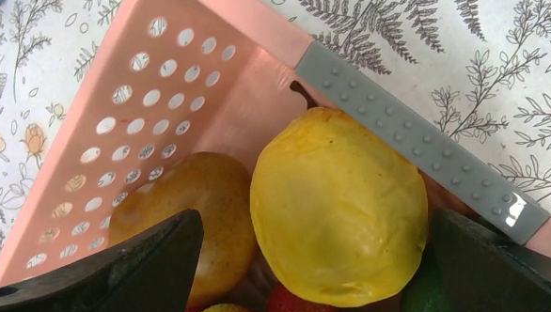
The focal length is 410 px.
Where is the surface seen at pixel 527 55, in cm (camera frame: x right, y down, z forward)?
(10.8, -4.3, 16.4)

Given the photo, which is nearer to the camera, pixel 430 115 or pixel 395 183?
pixel 395 183

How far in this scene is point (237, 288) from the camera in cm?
19.2

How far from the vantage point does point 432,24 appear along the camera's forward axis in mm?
179

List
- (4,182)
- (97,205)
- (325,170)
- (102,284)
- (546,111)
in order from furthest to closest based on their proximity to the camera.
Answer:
(4,182)
(97,205)
(546,111)
(325,170)
(102,284)

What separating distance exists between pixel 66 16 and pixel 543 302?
0.942ft

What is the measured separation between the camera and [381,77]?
19.0cm

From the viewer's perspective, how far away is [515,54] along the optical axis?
0.17 metres

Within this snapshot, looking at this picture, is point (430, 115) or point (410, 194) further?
point (430, 115)

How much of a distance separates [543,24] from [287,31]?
11.8 centimetres

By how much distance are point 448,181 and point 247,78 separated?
0.447 ft

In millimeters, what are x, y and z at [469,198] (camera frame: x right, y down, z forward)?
(51, 11, 102)

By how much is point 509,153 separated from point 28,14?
295 millimetres

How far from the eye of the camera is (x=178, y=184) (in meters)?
0.18

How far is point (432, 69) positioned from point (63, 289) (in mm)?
163

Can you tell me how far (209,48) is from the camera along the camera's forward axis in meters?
0.18

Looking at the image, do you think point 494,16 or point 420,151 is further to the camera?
point 494,16

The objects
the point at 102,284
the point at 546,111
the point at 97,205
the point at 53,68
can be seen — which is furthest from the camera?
the point at 53,68

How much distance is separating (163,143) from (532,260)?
166mm

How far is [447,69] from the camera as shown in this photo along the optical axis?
178mm

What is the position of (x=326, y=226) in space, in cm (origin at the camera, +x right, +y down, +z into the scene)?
(1.7, 2.3, 13.3)

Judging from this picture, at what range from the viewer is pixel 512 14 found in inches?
6.50

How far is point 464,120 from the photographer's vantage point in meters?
0.18
